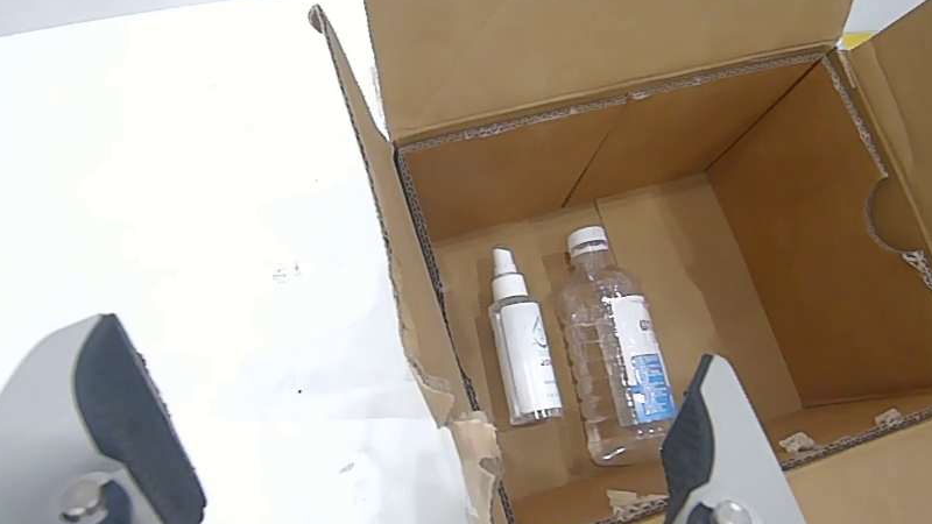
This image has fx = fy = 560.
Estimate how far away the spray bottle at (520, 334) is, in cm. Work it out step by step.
Physical size: about 13.7 cm
Endpoints: (503, 248), (538, 420)
Apparent size = sqrt((538 - 503)^2 + (420 - 248)^2) = 176 px
Distance = focal length * physical size / apparent size = 560 * 13.7 / 176 = 43.6 cm
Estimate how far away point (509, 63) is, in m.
0.308
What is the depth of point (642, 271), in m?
0.473
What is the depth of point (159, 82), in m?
0.495
